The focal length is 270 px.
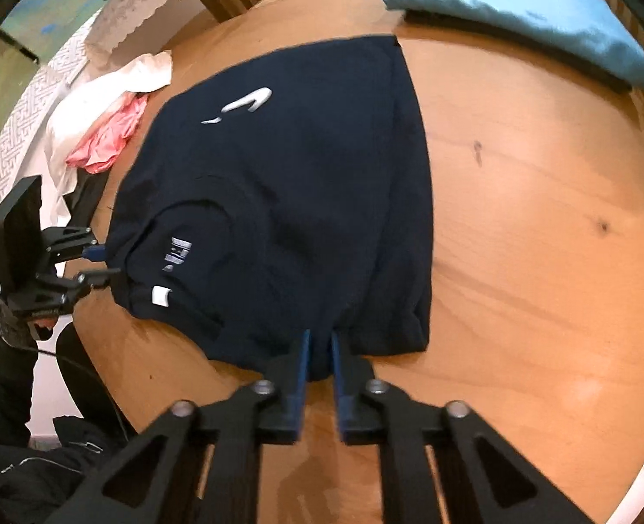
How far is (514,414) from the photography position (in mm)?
89

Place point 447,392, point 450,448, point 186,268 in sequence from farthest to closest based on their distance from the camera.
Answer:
point 186,268
point 447,392
point 450,448

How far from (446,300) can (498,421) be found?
6.9 cm

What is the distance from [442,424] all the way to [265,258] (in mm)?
113

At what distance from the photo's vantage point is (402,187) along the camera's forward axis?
0.134 metres

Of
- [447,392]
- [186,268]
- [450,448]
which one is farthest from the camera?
[186,268]

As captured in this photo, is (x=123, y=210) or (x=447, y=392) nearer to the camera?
(x=447, y=392)

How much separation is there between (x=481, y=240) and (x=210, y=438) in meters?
0.141

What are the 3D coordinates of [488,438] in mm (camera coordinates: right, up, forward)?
(45, -47, 49)

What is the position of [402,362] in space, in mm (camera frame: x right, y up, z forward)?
(39, -48, 119)

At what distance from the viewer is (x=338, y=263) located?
12.9 cm

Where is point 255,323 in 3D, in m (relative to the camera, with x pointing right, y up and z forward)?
(-0.034, -0.032, 0.133)

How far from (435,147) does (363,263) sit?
0.085 m

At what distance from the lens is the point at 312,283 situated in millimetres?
130

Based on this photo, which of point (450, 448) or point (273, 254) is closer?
point (450, 448)

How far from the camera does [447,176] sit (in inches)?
5.21

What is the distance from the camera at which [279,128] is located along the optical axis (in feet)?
0.523

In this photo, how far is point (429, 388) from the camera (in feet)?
0.361

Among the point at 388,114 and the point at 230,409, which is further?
the point at 388,114

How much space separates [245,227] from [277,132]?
0.223 ft

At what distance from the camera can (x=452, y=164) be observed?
5.22 inches

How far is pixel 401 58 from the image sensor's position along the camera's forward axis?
154 millimetres

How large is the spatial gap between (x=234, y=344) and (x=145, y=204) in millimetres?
145
